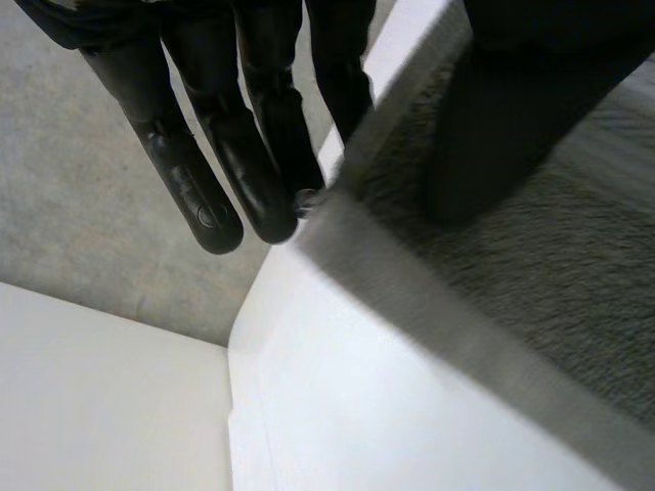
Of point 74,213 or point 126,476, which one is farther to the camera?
point 74,213

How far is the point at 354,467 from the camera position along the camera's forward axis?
0.239 m

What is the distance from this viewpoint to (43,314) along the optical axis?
0.489 metres

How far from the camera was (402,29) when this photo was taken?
46.4 cm

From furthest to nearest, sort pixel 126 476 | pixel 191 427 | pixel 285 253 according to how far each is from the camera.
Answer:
pixel 285 253 → pixel 191 427 → pixel 126 476

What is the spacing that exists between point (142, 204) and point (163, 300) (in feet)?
0.474

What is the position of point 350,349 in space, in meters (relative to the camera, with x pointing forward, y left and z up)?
(0.295, -0.016, -0.074)

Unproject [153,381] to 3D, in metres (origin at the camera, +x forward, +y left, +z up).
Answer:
(0.473, 0.208, -0.157)

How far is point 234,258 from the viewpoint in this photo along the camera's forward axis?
0.592m

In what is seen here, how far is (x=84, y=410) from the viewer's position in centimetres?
39.5

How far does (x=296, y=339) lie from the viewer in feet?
1.268

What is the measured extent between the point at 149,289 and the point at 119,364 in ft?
0.416

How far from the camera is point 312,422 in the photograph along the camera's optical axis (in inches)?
11.83

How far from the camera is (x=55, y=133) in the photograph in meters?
0.476

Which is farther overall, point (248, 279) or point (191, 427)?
point (248, 279)

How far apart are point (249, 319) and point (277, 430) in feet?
0.755

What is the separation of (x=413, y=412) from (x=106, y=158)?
0.477 metres
